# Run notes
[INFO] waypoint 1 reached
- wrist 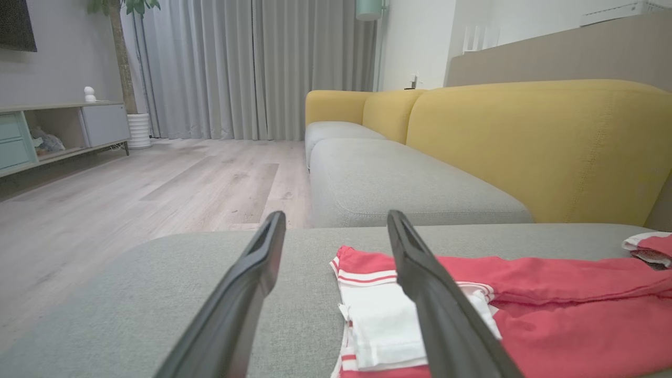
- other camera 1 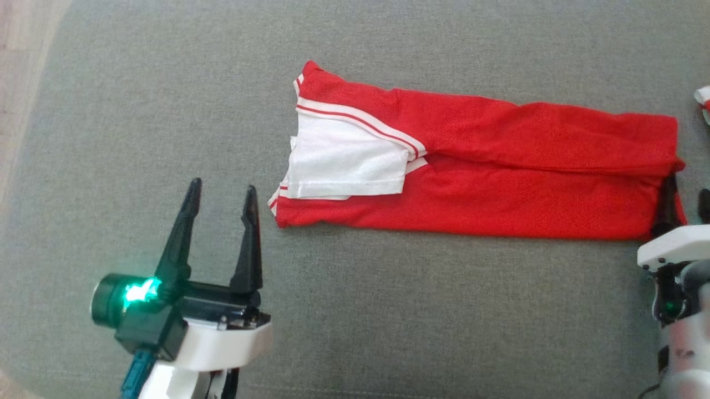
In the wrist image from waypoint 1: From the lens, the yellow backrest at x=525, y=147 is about 0.8 meters away.
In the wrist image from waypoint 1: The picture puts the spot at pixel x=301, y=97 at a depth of 3.4 meters.
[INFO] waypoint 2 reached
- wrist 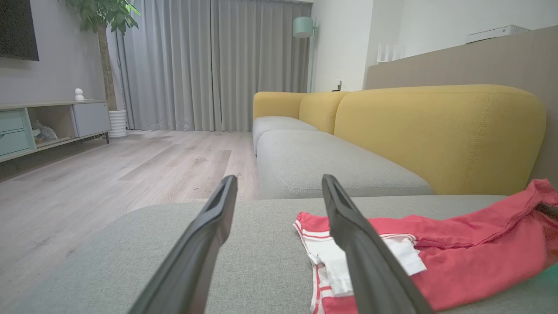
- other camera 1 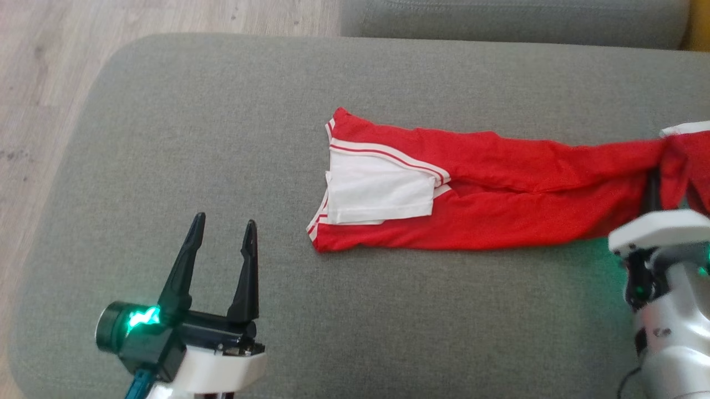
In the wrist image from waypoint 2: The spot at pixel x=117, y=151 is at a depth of 2.1 meters.
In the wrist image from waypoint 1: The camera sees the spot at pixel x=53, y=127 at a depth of 1.8 meters.
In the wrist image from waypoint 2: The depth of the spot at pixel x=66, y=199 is 1.2 meters.
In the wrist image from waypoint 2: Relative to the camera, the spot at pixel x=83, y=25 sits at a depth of 2.3 meters.
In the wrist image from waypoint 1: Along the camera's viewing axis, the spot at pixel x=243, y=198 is 1.5 meters out.
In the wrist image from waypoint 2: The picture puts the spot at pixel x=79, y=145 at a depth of 2.3 meters.
